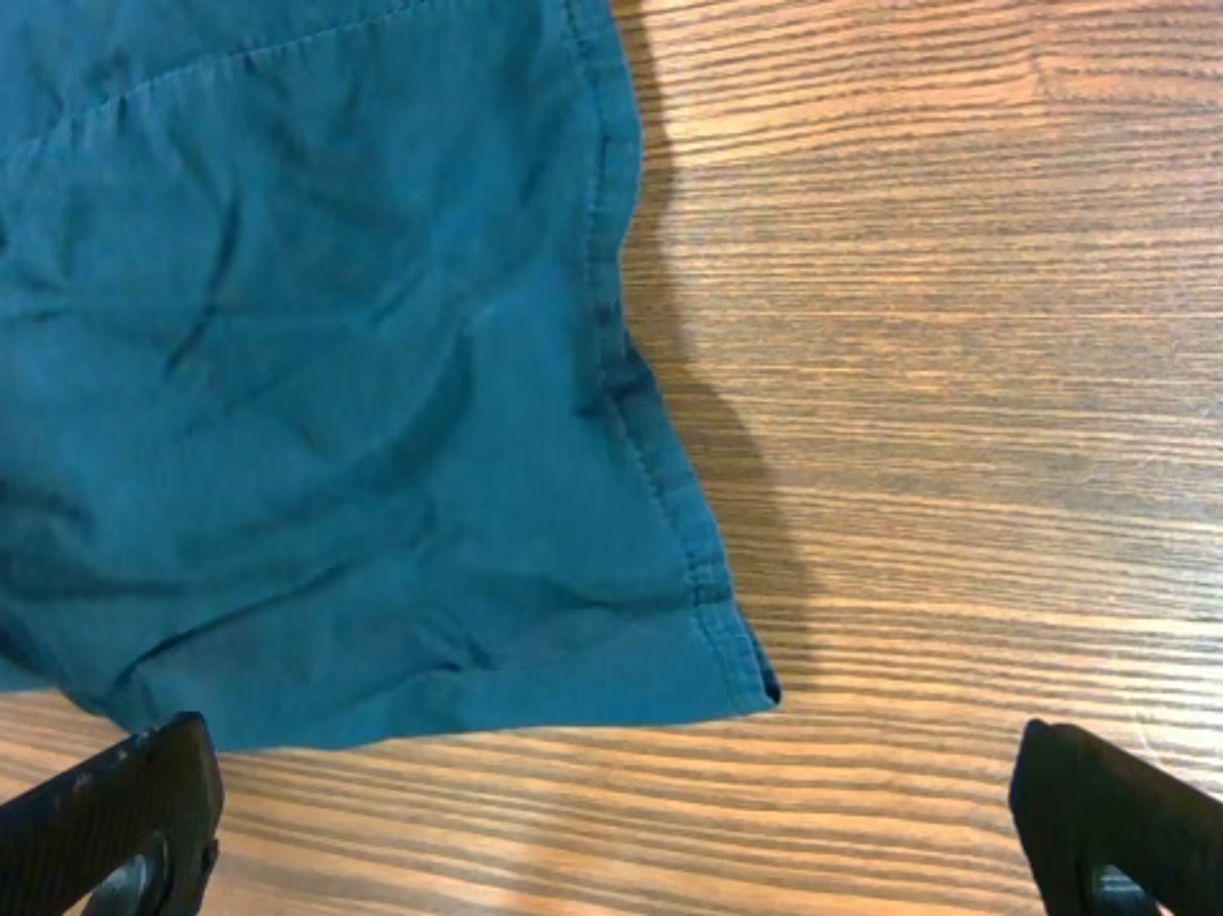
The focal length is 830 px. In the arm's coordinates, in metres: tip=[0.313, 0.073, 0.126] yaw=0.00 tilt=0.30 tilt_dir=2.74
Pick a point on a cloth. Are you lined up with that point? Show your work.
Cloth: at (259, 477)
Spot straight below the gripper: (779, 433)
Offset right in the image ≈ -0.168 m
Offset up in the image ≈ -0.030 m
Image right, in the arm's axes = (cos(yaw), sin(yaw)) = (cos(0.00), sin(0.00)) = (1.000, 0.000)
Image up, in the arm's axes = (-sin(yaw), cos(yaw)) = (0.000, 1.000)
Move = offset right · image right + offset up · image up = -0.168 · (1.000, 0.000) + (-0.030) · (0.000, 1.000) = (-0.168, -0.030) m
Goal = tip + move = (0.313, 0.073) + (-0.168, -0.030) = (0.145, 0.043) m
Length of the move = √((-0.168)² + (-0.030)²) = 0.171 m
Lined up (within 0.02 m)? 0.171 ≥ 0.02, so no
